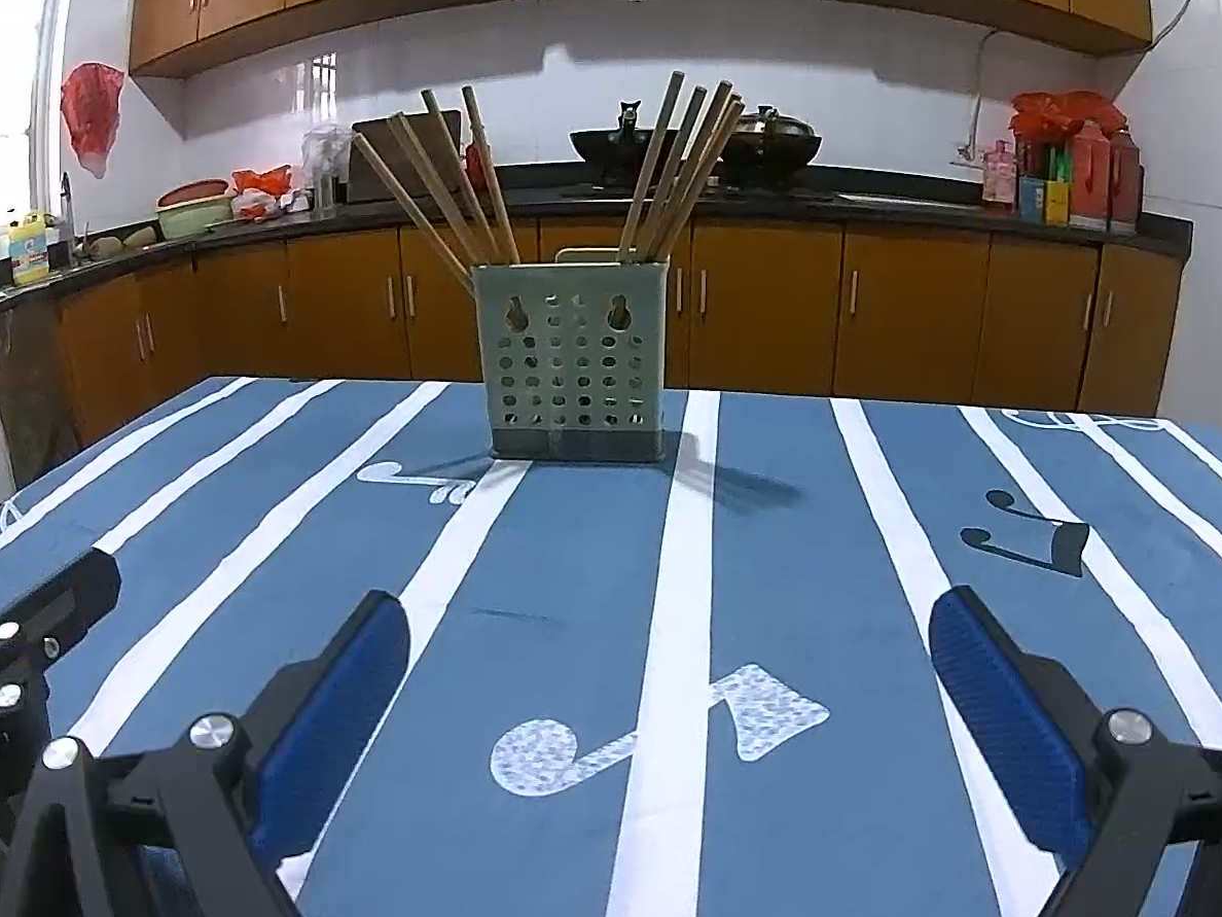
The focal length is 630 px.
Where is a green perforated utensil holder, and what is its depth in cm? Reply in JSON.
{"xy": [573, 328], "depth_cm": 41.8}
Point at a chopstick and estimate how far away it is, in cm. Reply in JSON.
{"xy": [631, 226], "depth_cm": 38.1}
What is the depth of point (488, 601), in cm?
30.3
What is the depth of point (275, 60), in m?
1.77
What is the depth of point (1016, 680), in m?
0.08
